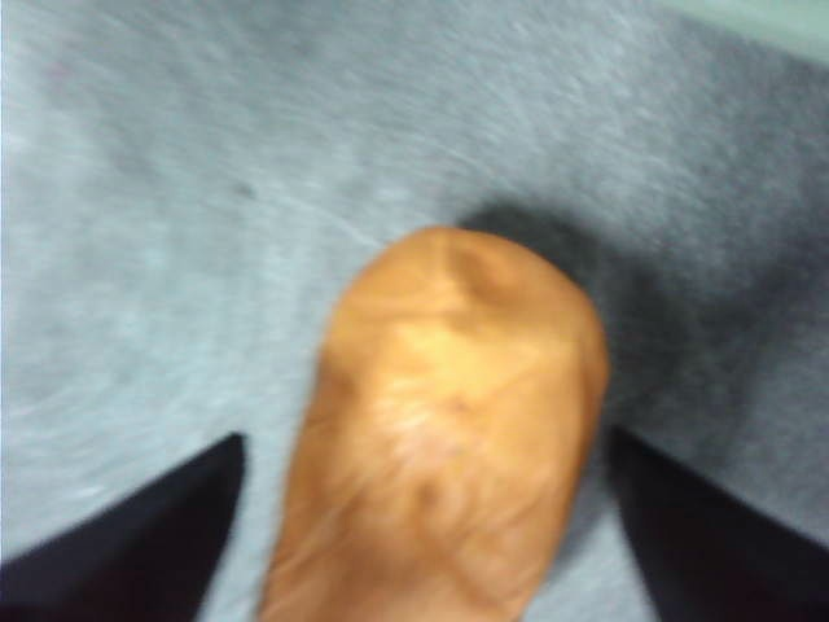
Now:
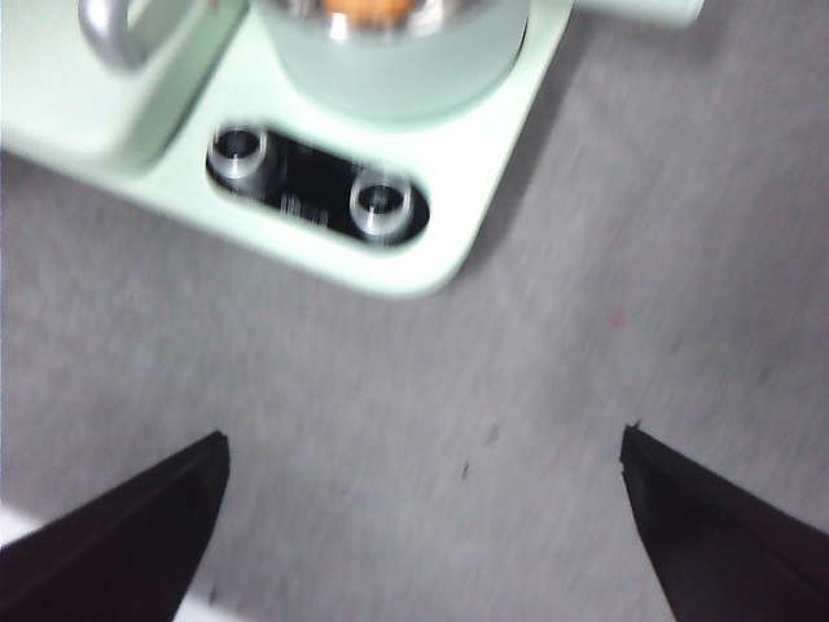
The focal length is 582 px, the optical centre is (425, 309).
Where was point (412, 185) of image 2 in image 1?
out of view
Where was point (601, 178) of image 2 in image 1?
out of view
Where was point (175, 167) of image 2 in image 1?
out of view
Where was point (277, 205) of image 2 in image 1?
out of view
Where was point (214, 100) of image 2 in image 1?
out of view
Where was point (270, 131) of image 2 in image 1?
out of view
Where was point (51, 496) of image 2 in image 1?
out of view
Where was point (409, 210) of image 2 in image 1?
out of view
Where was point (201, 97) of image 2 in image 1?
out of view
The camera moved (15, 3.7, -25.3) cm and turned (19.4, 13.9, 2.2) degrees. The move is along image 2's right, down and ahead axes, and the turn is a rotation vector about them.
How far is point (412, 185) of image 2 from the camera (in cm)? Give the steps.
In image 1: out of view, so can't triangulate
Depth: about 33.0 cm
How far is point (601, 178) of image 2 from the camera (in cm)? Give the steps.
In image 1: out of view, so can't triangulate
Depth: about 38.4 cm
